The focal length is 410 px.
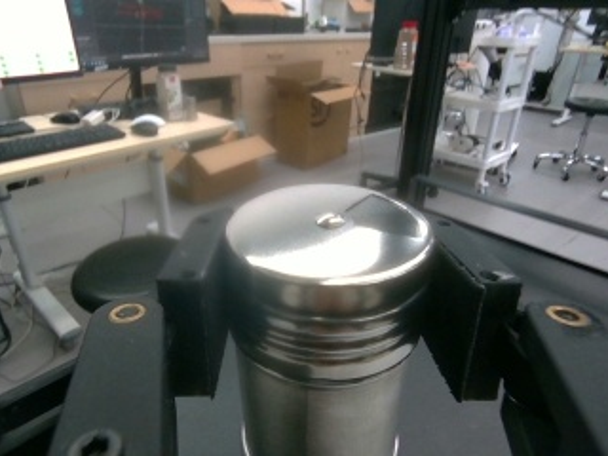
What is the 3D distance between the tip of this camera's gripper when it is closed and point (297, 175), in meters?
2.630

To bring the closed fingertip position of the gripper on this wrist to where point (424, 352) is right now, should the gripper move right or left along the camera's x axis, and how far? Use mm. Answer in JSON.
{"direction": "right", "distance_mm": 125}

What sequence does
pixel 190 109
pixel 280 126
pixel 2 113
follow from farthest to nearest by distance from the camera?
pixel 280 126 → pixel 2 113 → pixel 190 109

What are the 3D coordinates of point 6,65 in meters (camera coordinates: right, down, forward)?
(-0.894, -0.489, 1.179)

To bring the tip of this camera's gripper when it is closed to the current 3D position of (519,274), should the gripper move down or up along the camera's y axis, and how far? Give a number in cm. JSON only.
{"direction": "down", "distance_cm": 2.7}

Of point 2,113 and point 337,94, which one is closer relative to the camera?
point 2,113

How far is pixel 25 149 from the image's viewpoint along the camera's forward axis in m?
1.055

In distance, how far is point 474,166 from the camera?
2.588m

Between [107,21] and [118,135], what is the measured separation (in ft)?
1.540

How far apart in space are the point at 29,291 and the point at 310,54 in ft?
7.681

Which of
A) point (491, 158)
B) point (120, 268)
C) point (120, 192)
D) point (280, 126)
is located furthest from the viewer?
point (280, 126)

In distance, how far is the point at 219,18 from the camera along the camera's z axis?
2.592 metres

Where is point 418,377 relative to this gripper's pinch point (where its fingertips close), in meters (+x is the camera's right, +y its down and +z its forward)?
(0.110, 0.140, 0.300)

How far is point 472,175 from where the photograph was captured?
8.904 feet

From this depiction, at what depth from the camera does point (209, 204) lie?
2.291 m

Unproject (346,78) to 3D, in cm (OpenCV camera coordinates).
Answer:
(32.3, -114.4, 319.0)

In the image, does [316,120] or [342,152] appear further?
[342,152]

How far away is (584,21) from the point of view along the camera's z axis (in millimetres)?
4888

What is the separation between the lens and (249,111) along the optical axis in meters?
2.751

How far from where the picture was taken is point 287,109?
2739 millimetres

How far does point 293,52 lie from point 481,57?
1223mm

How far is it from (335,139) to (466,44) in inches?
39.99

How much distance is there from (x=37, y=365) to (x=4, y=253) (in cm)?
77.0

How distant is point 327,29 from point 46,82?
2126mm

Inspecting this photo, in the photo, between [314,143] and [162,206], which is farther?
[314,143]

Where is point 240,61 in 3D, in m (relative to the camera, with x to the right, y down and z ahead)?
(-0.405, -1.052, 2.588)

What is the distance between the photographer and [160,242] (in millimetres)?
1065
